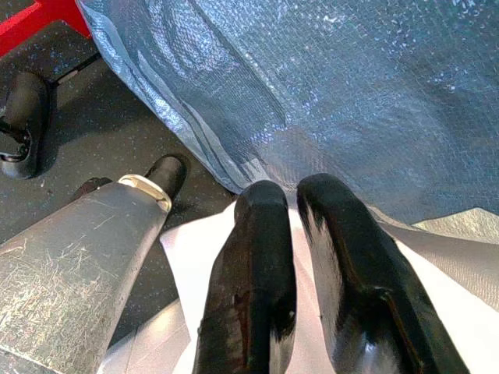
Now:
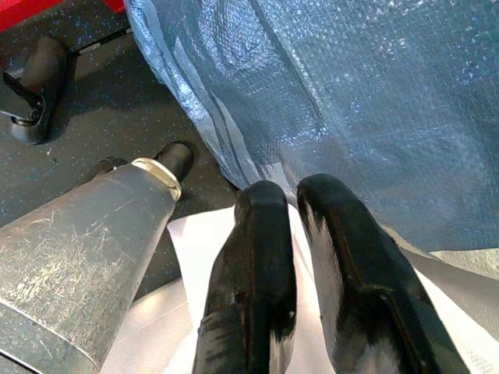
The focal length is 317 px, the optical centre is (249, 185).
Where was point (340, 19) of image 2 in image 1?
[273, 4]
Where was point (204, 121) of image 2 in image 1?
[184, 129]
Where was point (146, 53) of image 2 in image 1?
[117, 72]
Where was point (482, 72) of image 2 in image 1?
[414, 34]
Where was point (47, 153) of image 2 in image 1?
[41, 185]
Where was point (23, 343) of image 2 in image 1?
out of view
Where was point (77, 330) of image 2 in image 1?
[55, 354]
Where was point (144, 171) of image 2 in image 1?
[127, 187]
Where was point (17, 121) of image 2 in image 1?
[6, 158]
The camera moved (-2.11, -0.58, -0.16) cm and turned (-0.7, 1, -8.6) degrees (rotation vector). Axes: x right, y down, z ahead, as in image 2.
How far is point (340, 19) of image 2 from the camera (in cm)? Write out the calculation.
In image 1: (273, 4)
Lens distortion: small
Corrected for the turn = (273, 4) rotated by (0.7, -1, 8.6) degrees = (295, 4)
Shift in x = 295 - 340 = -45 px
Pixels from centre = 295 - 249 = 46 px
Depth = (focal length * move right - pixels from centre * move ahead) / shift = (317 * (-2.11) - 46 * (-0.16)) / (-45) = (-668.87 - (-7.36)) / (-45) = -661.51 / (-45) = 14.7 cm
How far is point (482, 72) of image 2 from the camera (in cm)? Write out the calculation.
In image 1: (414, 34)
Lens distortion: small
Corrected for the turn = (414, 34) rotated by (0.7, -1, 8.6) degrees = (429, 57)
Shift in x = 429 - 482 = -53 px
Pixels from centre = 429 - 249 = 180 px
Depth = (focal length * move right - pixels from centre * move ahead) / shift = (317 * (-2.11) - 180 * (-0.16)) / (-53) = (-668.87 - (-28.8)) / (-53) = -640.07 / (-53) = 12.1 cm
